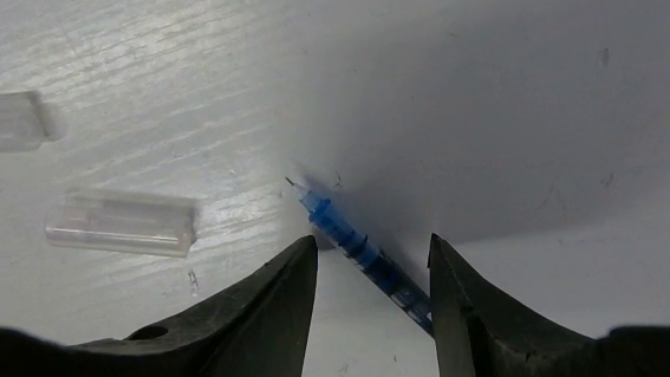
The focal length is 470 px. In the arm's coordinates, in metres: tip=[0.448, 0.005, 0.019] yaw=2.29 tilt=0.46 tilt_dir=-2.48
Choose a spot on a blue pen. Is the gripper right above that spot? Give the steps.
Blue pen: pixel (363, 253)
Where the gripper would land: (371, 244)
Error right in the picture ~ -0.003 m
Error up in the picture ~ -0.003 m
Picture right, in the arm's axes = (cos(yaw), sin(yaw)) = (cos(2.29), sin(2.29)) = (-0.659, 0.752)
Picture up, in the arm's axes = (-sin(yaw), cos(yaw)) = (-0.752, -0.659)
Move = error right * picture right + error up * picture up = -0.003 * (-0.659, 0.752) + (-0.003) * (-0.752, -0.659) = (0.004, 0.000) m
Target = tip + move = (0.448, 0.005) + (0.004, 0.000) = (0.452, 0.005) m
Distance to move = sqrt(0.004**2 + 0.000**2) = 0.004 m
Lined up (within 0.02 m)? 0.004 < 0.02, so yes
